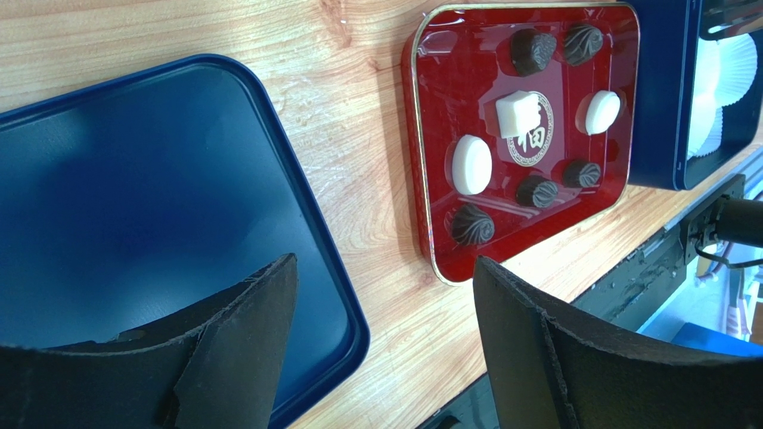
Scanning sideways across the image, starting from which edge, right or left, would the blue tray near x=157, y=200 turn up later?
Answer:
right
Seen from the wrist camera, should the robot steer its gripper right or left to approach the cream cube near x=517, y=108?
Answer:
right
